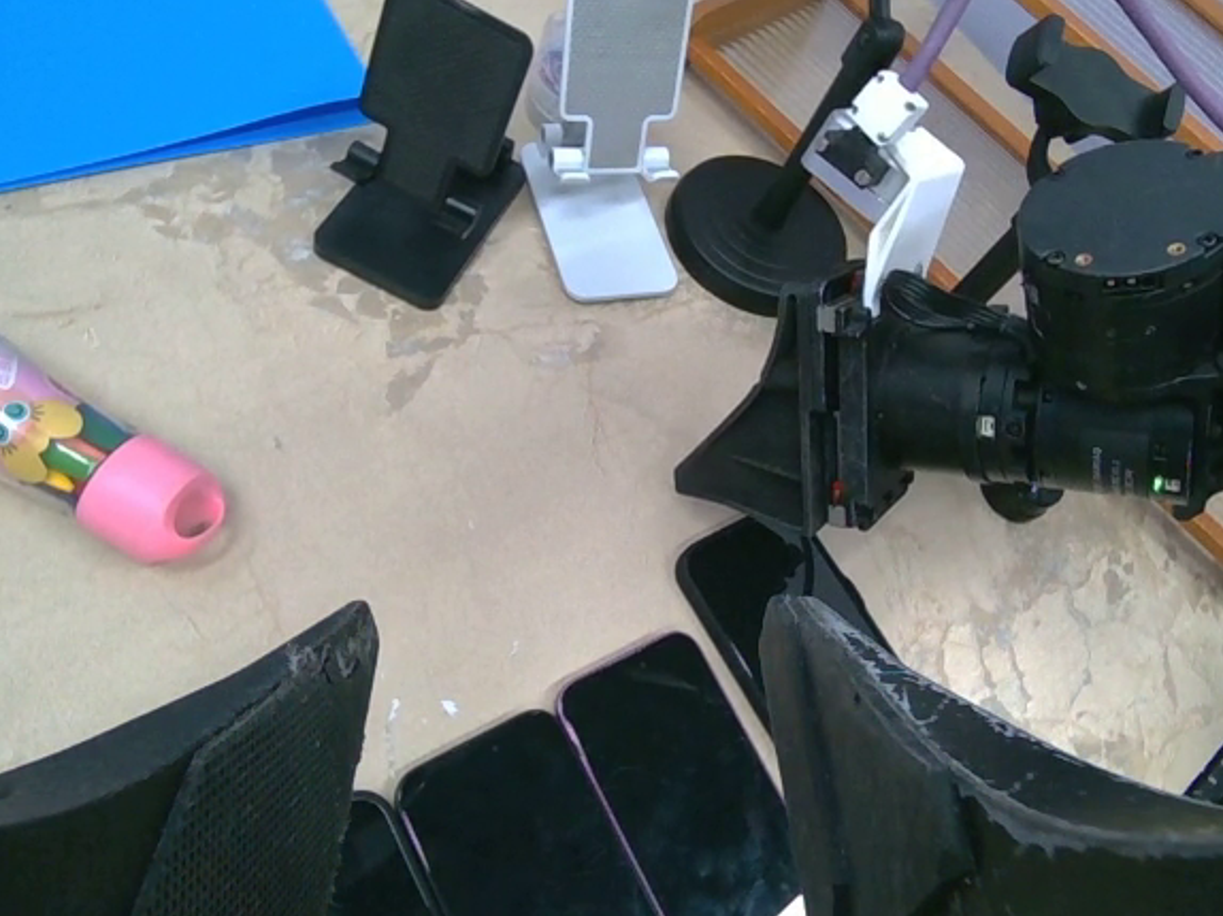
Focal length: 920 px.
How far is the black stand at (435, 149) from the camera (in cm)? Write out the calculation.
Real size ≈ 13.6 cm
Edges: (393, 292), (478, 9)
Size in pixels = √((478 - 393)² + (292 - 9)²) = 295 px
Distance = focal length × real size / size in pixels = 920 × 13.6 / 295 = 42.4 cm
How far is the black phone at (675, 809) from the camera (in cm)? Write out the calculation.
Real size ≈ 6.7 cm
Edges: (623, 837), (761, 766)
Size in pixels = √((761 - 623)² + (837 - 766)²) = 155 px
Distance = focal length × real size / size in pixels = 920 × 6.7 / 155 = 39.8 cm
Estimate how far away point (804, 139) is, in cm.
48.2
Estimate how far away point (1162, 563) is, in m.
0.527
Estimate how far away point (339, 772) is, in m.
0.124
